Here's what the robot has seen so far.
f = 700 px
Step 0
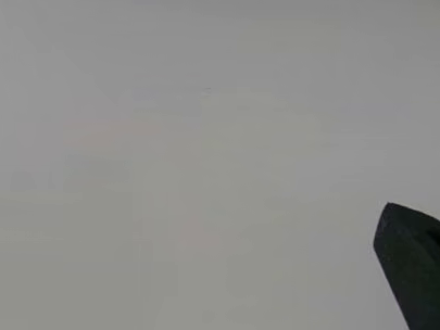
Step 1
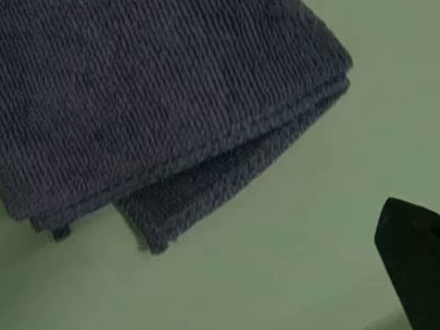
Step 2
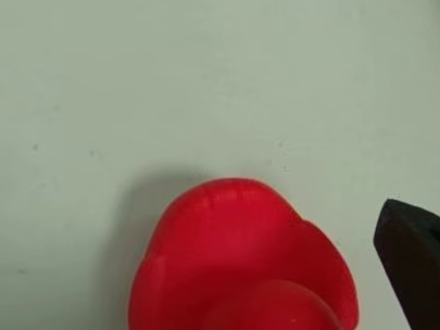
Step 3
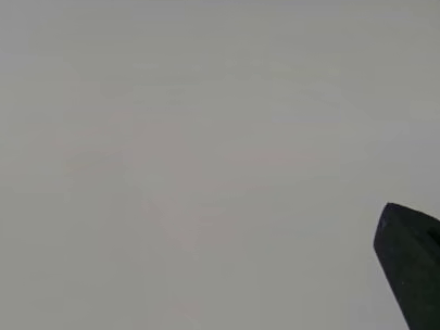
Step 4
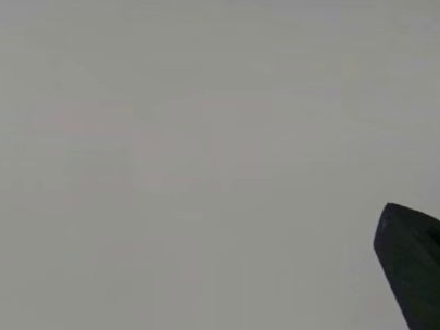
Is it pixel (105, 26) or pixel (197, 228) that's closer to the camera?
pixel (197, 228)
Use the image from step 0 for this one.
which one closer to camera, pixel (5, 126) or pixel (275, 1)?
pixel (5, 126)
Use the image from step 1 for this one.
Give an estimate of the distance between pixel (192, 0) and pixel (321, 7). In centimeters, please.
6.5cm
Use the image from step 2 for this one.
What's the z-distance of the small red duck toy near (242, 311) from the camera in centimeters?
12.7cm
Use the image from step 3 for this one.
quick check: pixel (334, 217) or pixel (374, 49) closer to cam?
pixel (334, 217)
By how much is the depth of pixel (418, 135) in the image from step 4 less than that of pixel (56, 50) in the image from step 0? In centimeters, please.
4.7cm
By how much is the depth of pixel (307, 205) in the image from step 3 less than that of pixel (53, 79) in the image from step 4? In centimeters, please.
5.4cm
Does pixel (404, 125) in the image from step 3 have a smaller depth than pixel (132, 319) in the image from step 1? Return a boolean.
false
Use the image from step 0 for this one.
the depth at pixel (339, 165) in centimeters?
29.3cm
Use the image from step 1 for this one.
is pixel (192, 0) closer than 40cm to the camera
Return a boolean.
true
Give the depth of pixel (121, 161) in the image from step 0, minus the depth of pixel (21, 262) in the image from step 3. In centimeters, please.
4.9cm
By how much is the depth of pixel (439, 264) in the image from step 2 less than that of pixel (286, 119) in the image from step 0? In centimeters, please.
20.5cm
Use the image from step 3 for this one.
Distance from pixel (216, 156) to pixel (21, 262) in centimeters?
9.0cm
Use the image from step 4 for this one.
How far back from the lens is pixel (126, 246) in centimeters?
24.2cm
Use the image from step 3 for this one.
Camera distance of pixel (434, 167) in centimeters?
28.5cm
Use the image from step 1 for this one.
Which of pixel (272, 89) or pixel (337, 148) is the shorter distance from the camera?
pixel (272, 89)
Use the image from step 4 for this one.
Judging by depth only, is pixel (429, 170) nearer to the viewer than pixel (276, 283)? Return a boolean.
false
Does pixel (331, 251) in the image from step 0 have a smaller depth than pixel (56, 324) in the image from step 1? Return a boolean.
false
